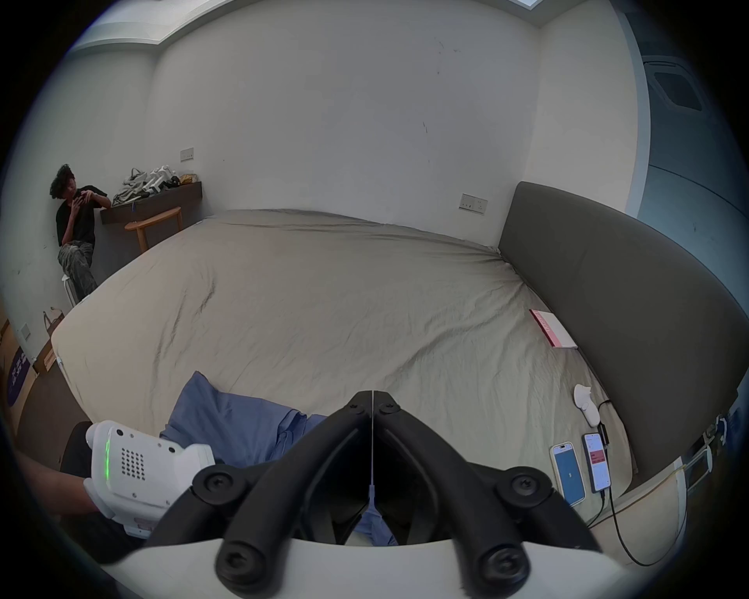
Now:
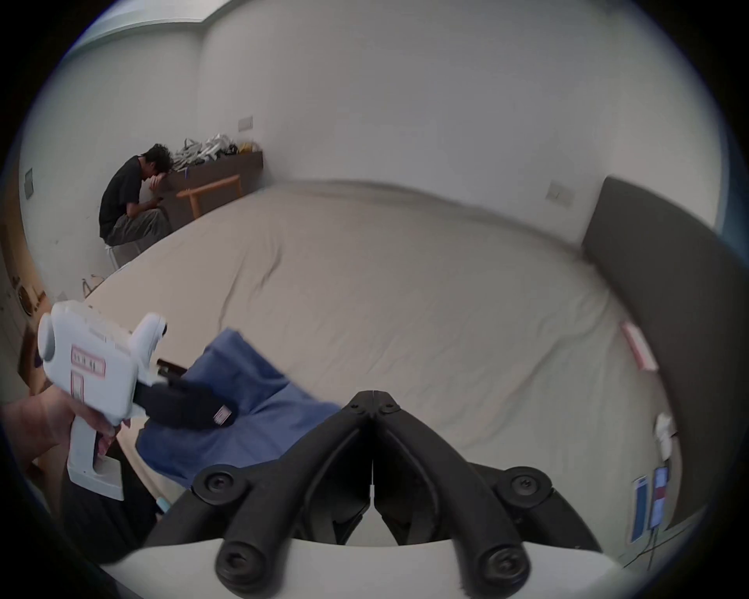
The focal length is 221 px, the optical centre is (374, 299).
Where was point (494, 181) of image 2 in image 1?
[409, 199]
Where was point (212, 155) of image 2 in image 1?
[156, 187]
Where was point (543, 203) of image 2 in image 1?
[457, 214]
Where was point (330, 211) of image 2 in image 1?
[257, 242]
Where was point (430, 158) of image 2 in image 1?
[350, 184]
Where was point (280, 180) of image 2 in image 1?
[217, 211]
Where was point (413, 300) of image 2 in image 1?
[314, 314]
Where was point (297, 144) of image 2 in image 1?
[232, 176]
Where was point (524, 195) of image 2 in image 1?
[438, 208]
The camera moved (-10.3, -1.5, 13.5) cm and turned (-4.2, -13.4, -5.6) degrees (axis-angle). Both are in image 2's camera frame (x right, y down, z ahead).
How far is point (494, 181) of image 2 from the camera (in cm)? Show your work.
In image 1: (409, 199)
Lens distortion: too large to triangulate
Estimated depth ≈ 99.8 cm
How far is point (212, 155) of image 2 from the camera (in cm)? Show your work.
In image 1: (156, 187)
Lens distortion: too large to triangulate
Estimated depth ≈ 99.6 cm
